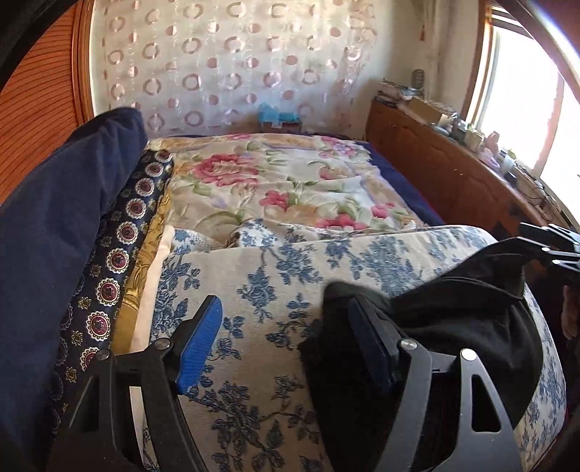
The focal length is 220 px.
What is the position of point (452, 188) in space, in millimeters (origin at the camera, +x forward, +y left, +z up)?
(1132, -1096, 365)

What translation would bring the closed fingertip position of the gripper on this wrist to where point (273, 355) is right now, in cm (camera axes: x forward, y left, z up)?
(1.5, 0.7, -4.3)

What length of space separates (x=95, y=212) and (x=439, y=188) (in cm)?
168.4

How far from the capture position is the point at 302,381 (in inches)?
5.27

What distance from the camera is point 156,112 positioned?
54.68 inches

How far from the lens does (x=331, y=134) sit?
6.099 ft

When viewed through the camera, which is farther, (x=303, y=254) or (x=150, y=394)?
(x=303, y=254)

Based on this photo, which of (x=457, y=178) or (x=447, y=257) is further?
(x=457, y=178)

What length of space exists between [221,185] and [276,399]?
2.422ft

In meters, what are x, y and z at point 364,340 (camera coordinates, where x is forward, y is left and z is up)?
(0.087, -0.035, -0.041)

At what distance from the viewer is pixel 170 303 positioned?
163 mm

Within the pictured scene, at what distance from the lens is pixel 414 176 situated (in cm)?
146.3

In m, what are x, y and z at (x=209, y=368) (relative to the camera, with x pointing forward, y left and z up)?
(0.133, 0.052, -0.085)

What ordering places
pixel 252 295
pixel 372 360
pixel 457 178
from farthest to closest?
pixel 457 178, pixel 252 295, pixel 372 360

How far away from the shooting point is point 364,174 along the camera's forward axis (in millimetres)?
954

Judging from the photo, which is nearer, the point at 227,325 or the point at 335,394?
the point at 335,394

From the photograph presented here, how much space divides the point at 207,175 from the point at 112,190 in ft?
2.511

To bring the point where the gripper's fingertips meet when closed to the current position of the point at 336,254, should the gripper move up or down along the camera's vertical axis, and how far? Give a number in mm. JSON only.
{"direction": "up", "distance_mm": 26}

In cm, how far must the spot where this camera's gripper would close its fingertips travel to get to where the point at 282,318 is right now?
4.2

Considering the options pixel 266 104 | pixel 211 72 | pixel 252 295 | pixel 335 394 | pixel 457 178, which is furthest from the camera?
pixel 266 104

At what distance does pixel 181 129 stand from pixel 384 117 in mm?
1752

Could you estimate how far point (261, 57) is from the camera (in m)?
1.287

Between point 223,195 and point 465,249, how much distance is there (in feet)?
2.213

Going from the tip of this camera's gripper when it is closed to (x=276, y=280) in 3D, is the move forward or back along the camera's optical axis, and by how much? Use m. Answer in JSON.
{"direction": "forward", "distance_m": 0.061}

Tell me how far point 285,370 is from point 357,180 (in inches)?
35.26

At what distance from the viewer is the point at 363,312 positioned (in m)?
0.095

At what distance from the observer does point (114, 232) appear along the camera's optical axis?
0.109 meters
